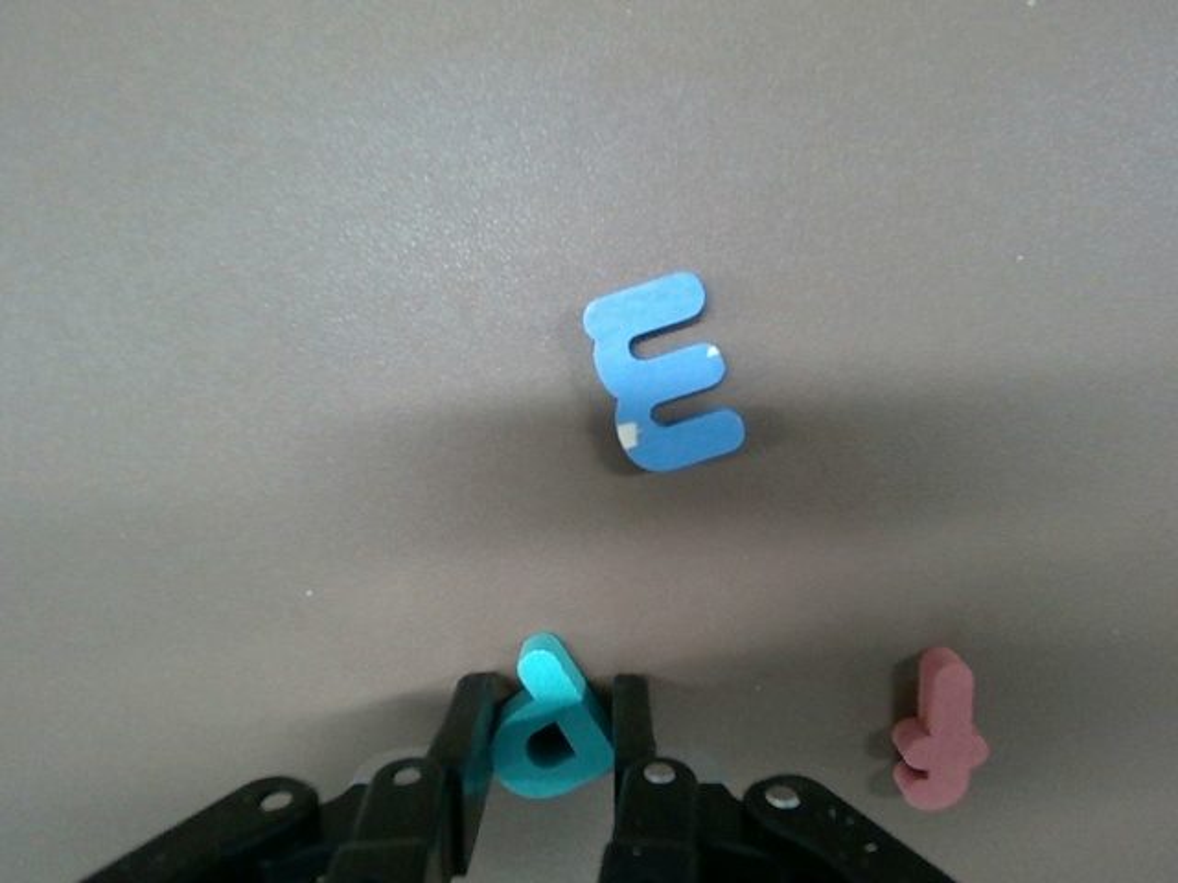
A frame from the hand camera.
The camera depth at the pinkish-red letter is 150 mm.
The maximum extent of the pinkish-red letter is roughly 35 mm.
